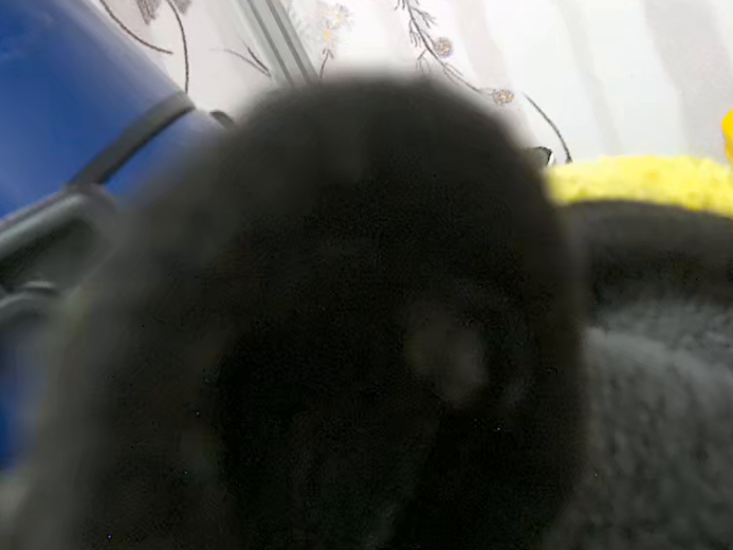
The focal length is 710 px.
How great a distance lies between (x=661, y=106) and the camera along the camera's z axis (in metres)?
0.678

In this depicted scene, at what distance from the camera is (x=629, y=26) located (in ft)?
2.163

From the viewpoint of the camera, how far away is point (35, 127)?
0.330 feet

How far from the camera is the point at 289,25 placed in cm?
89.3

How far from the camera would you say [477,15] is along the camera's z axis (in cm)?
74.3

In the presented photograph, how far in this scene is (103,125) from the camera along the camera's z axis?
104 mm
